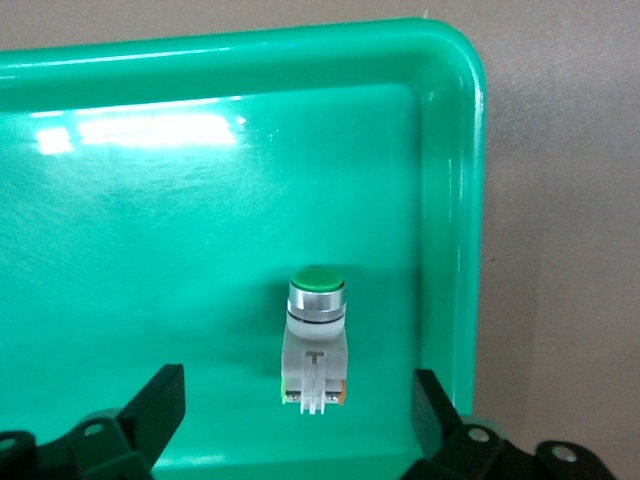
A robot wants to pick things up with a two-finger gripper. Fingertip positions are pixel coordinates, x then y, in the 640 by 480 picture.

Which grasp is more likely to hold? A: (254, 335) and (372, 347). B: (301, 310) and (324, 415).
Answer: A

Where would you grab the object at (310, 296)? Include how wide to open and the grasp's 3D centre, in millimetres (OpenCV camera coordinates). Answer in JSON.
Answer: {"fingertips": [[264, 325], [362, 327]], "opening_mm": 51, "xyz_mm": [-5, 42, 200]}

